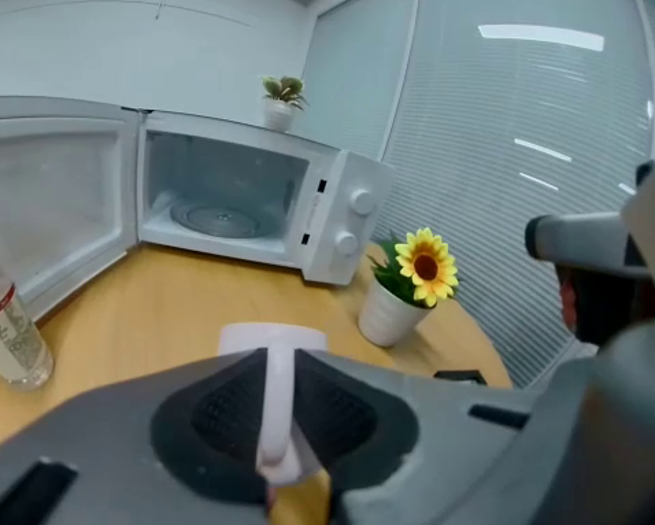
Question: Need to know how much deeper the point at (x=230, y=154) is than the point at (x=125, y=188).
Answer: about 26.0 cm

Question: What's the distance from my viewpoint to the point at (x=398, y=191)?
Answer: about 98.8 cm

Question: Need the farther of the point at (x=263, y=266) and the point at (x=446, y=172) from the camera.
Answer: the point at (x=446, y=172)

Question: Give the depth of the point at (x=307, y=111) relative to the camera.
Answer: about 150.2 cm

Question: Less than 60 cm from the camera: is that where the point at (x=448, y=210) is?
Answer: no

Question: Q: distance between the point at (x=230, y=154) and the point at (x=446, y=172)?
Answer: about 83.9 cm

